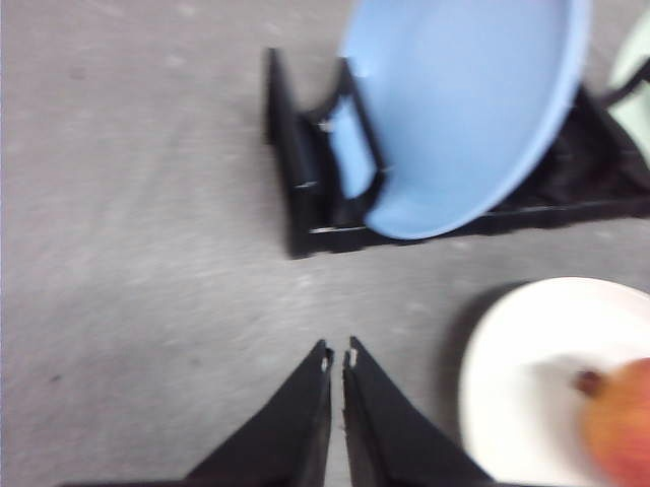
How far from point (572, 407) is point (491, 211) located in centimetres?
14.2

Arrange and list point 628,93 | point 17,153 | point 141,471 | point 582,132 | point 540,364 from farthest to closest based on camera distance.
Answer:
point 628,93
point 582,132
point 17,153
point 540,364
point 141,471

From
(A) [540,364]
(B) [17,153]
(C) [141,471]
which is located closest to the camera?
(C) [141,471]

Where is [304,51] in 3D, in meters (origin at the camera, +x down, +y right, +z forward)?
(-0.185, -0.033, 0.446)

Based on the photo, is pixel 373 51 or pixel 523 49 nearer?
pixel 523 49

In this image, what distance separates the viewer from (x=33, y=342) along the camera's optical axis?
26.4 cm

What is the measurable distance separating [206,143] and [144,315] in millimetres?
147

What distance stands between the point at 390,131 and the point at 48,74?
0.280 m

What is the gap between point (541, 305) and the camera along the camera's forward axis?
0.311m

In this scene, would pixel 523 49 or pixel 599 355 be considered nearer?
pixel 523 49

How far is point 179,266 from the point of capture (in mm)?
304

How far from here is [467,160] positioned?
27.3 centimetres

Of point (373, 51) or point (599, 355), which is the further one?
point (373, 51)

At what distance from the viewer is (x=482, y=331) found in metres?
0.284

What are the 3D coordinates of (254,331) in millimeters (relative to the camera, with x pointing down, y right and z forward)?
(56, -53, 289)

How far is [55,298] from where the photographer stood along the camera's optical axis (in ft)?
0.916

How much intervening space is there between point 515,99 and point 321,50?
26.3cm

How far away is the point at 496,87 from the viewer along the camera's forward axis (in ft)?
0.860

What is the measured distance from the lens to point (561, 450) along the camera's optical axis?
0.281 m

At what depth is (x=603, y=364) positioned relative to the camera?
311mm

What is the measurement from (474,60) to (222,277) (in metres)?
0.212

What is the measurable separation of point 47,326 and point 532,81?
0.975 ft

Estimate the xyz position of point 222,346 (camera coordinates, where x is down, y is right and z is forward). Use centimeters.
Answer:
(6.3, -7.0, 28.1)
